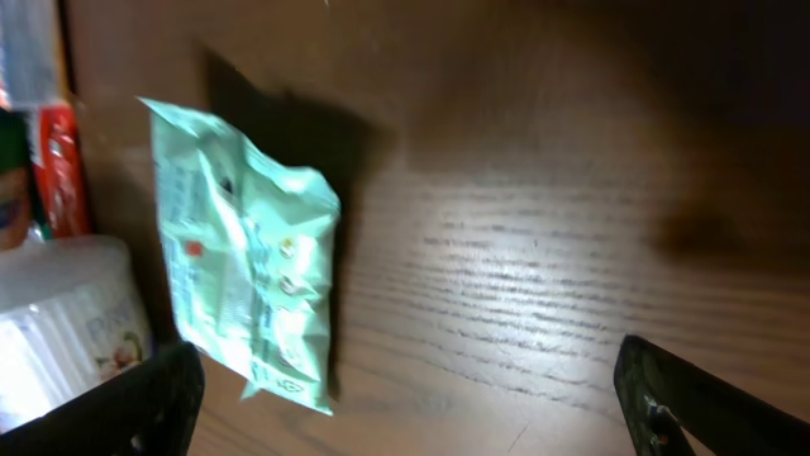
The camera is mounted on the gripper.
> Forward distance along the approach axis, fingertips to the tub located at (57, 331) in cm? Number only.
7.4
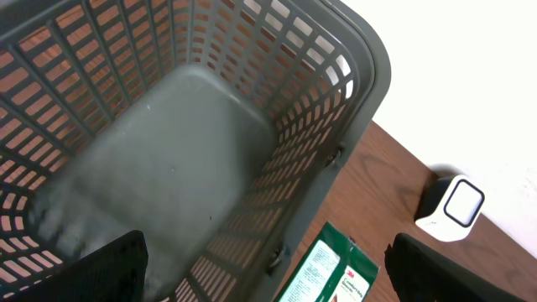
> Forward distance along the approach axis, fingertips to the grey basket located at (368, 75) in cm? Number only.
21.4
